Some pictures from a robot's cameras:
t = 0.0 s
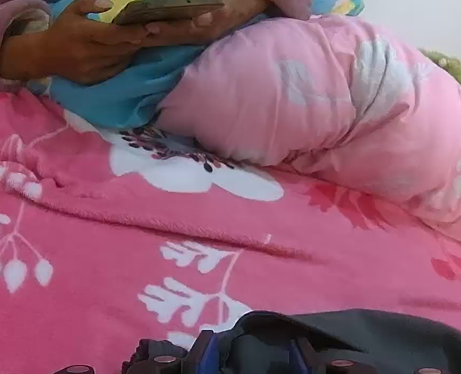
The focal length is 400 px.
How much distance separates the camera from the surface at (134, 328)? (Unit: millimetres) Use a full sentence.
The distance between the lens and the surface at (134, 328) is 164 millimetres.
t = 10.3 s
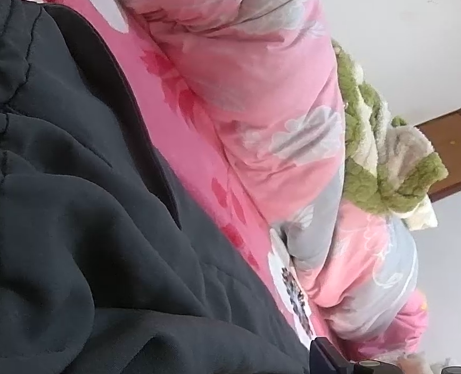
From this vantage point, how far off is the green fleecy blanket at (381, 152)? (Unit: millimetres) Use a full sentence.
In this image, the depth of the green fleecy blanket at (381, 152) is roughly 638 millimetres.
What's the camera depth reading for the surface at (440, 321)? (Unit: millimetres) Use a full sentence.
The z-distance from the camera to the surface at (440, 321) is 1634 millimetres.
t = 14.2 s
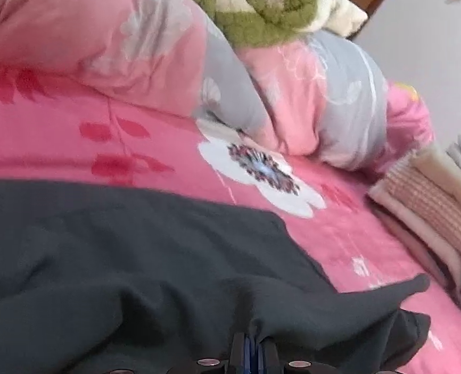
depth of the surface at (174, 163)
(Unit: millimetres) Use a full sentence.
The surface at (174, 163) is at a depth of 469 millimetres.
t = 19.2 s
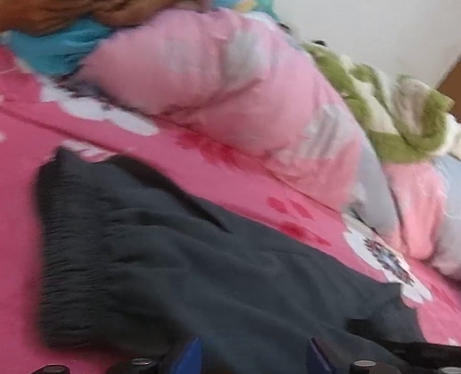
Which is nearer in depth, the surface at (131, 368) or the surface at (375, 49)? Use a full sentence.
Out of the surface at (131, 368) and the surface at (375, 49), closest to the camera is the surface at (131, 368).
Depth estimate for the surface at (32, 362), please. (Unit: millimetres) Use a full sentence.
Looking through the camera, the surface at (32, 362) is about 163 millimetres away.
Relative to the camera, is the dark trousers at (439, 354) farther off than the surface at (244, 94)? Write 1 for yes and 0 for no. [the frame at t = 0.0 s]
0
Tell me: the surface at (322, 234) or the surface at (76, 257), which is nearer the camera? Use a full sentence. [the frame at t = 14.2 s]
Of the surface at (322, 234) and the surface at (76, 257), the lower depth value goes to the surface at (76, 257).
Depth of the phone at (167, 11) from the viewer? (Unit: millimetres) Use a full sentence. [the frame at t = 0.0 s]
The phone at (167, 11) appears at a camera distance of 299 millimetres.
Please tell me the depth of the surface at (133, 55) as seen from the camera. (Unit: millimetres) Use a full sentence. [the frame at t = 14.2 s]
The surface at (133, 55) has a depth from the camera of 493 millimetres.
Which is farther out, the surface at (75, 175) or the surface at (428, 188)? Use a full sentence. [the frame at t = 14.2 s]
Seen from the camera, of the surface at (75, 175) and the surface at (428, 188) the further one is the surface at (428, 188).
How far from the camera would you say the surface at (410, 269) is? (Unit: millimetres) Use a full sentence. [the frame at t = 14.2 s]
From the lens, the surface at (410, 269) is about 628 millimetres away.
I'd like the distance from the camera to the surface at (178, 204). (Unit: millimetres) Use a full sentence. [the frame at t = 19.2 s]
By my estimate, the surface at (178, 204) is 338 millimetres from the camera.
